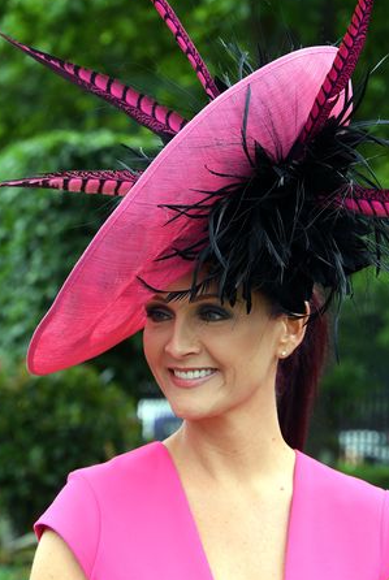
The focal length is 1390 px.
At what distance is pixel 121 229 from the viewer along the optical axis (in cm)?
214

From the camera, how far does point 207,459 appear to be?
2400 mm

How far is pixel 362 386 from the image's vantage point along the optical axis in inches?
667

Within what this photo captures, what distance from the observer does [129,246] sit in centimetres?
216

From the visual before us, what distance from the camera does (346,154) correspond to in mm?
2320

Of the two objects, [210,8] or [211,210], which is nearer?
[211,210]

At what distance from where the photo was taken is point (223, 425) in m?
2.38

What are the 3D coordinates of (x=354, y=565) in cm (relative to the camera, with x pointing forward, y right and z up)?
(231, 27, -46)

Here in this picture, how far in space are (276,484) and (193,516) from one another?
18 cm

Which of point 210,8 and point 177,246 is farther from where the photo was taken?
point 210,8

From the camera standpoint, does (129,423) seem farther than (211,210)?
Yes

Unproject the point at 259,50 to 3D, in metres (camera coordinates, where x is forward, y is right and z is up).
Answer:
(2.58, 0.12, 0.45)

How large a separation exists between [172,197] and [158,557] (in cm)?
58

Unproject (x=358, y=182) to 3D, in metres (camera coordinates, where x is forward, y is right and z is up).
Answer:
(2.39, 0.28, 0.19)

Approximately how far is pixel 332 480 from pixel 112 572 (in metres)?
0.46

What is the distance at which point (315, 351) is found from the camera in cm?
265

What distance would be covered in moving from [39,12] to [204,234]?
9.14 m

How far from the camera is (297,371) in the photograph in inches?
104

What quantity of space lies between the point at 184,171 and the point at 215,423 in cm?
48

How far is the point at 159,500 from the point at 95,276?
403 mm

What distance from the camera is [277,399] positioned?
266 cm

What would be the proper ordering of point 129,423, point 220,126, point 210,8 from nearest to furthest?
point 220,126 → point 129,423 → point 210,8

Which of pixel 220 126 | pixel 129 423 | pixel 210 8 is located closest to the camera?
pixel 220 126
